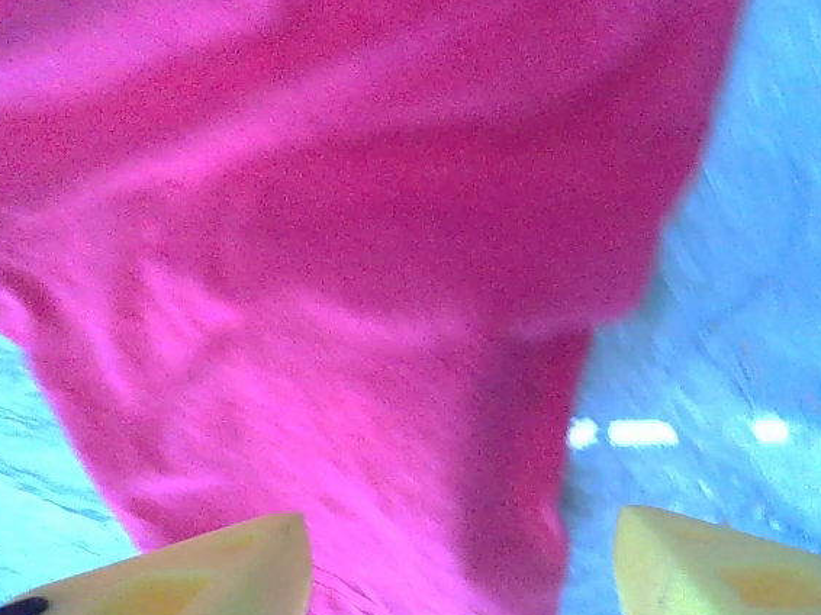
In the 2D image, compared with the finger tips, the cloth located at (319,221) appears higher.
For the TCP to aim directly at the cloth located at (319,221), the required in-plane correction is 1.4 inches to the left and 1.3 inches up.
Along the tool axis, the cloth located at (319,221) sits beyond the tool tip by 2.8 inches.
